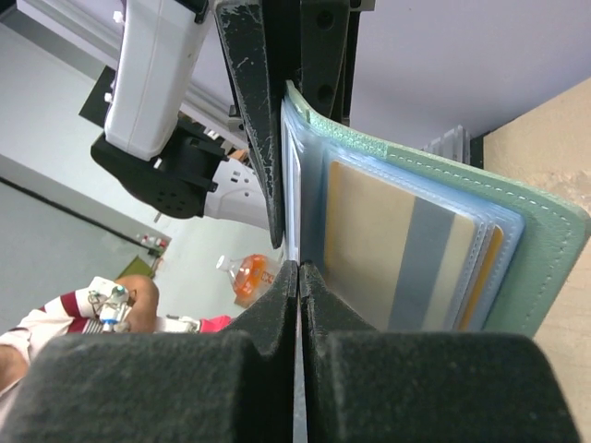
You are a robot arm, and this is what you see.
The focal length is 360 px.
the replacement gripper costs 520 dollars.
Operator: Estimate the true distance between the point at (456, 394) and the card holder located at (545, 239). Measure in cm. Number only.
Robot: 9.5
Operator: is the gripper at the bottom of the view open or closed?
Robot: the gripper is closed, with its fingertips together.
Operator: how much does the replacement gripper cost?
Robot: 520 dollars
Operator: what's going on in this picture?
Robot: a wrist camera view shows a black gripper in front of a green and blue wallet-like item with cards in it, held up by another robot gripper, with a plastic bottle and part of a person in the background.
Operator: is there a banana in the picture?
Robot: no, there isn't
